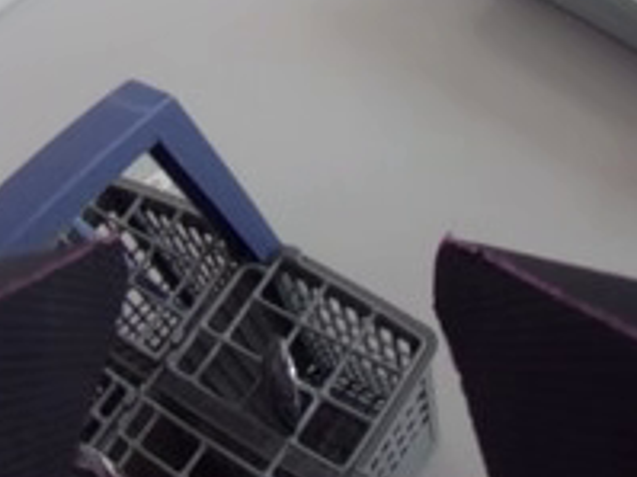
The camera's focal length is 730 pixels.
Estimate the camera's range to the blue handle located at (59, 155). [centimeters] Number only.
16.2
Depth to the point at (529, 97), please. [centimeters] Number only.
40.7
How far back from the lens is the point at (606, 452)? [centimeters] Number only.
7.1
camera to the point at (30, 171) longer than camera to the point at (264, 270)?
No.
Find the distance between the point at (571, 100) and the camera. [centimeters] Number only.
39.9
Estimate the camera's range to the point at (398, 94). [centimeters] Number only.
42.8
